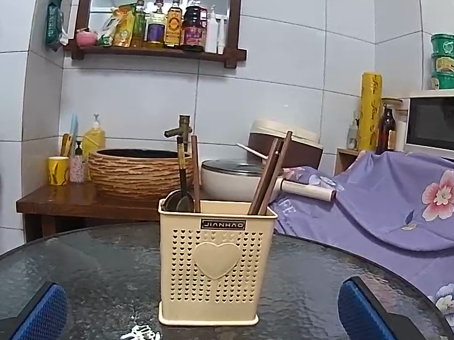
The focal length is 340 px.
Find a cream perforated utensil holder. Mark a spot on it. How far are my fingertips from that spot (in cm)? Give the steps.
Where the fingertips would meet: at (203, 272), depth ≈ 13.1 cm
Cream perforated utensil holder: at (214, 252), depth ≈ 40.1 cm
Ahead = object depth − fingertip depth = 40.1 − 13.1 = 27.0 cm
Right of the fingertips ≈ 1.4 cm
Down from the fingertips ≈ 4.7 cm
Straight-line distance = √(ahead² + right² + down²) = √(27.0² + 1.4² + 4.7²) = 27.4 cm
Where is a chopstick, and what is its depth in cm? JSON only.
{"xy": [288, 138], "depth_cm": 47.8}
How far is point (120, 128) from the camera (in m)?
1.41
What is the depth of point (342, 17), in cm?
143.7
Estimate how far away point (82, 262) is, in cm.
58.9
